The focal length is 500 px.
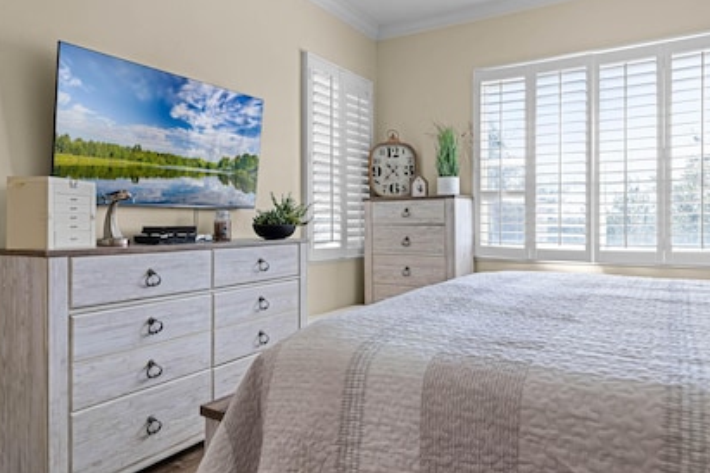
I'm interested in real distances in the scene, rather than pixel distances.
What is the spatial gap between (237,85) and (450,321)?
2.47 meters

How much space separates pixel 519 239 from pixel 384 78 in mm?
1888

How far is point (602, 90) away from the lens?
343cm

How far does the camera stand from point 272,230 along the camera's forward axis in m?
2.90

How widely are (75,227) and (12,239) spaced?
0.21m

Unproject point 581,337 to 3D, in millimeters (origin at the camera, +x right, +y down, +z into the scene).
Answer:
(485, 215, 1035)

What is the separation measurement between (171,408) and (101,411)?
32 centimetres

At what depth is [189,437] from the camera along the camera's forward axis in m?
2.31

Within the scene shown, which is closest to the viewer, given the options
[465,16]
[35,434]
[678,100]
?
[35,434]

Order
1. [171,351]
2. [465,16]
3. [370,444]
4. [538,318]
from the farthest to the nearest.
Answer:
[465,16]
[171,351]
[538,318]
[370,444]

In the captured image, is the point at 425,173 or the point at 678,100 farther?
the point at 425,173

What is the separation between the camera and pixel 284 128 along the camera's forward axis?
3.53 meters

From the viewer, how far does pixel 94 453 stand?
76.1 inches

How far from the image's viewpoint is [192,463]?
7.48 ft

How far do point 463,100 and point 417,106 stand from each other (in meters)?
0.43

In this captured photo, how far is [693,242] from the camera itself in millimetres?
3103

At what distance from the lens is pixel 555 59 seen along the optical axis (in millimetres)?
3603

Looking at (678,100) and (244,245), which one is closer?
(244,245)

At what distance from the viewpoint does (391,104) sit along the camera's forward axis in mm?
4433

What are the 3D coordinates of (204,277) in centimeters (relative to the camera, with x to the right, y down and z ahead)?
(-68, 18, 236)

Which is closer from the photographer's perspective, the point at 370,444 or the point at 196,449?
the point at 370,444

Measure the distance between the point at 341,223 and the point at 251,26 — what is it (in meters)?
1.58

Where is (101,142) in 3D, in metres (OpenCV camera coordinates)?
(-1.13, -0.42, 2.32)
